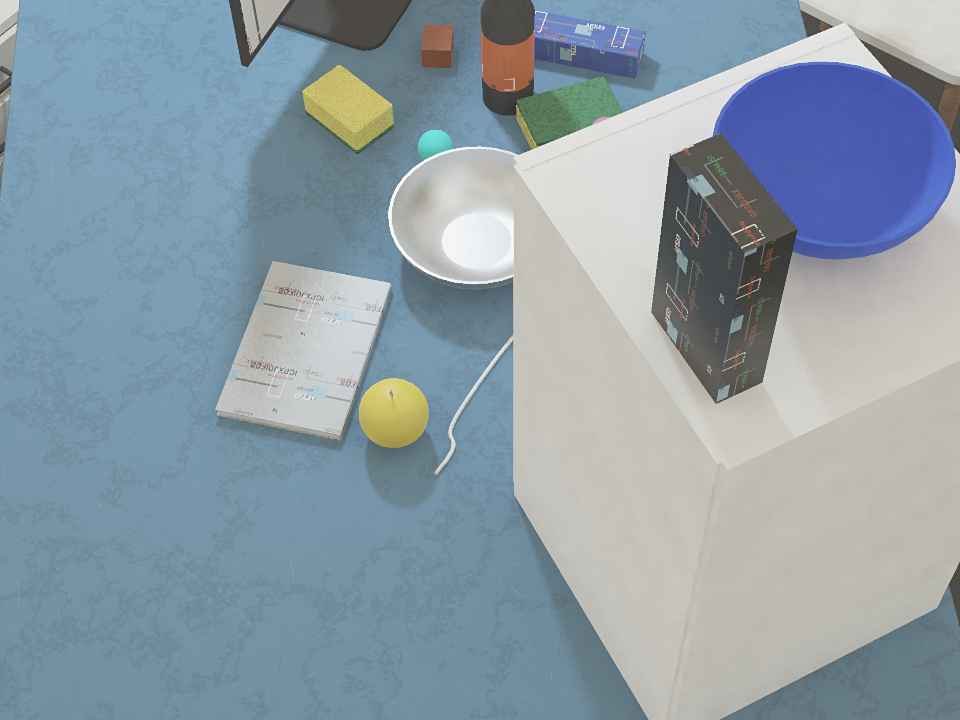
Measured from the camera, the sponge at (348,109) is 190 centimetres away.
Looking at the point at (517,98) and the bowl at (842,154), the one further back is the point at (517,98).
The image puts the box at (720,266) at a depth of 103 centimetres.
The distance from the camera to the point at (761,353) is 110 centimetres.
